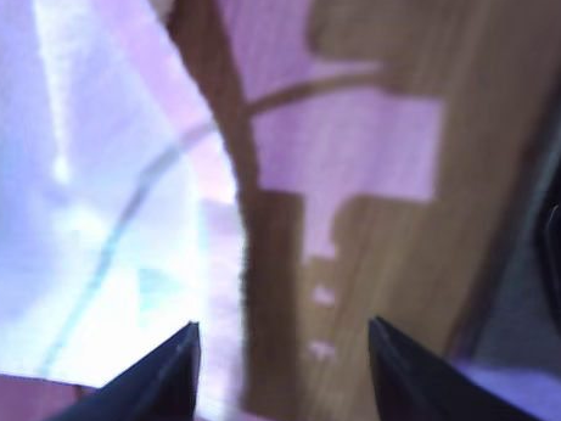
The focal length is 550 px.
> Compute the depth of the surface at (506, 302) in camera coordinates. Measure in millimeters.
126
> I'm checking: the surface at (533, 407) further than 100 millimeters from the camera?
yes
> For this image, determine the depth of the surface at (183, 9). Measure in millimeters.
159
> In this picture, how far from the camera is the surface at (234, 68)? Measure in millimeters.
153
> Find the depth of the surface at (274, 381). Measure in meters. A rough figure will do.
0.16
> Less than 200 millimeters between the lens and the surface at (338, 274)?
yes
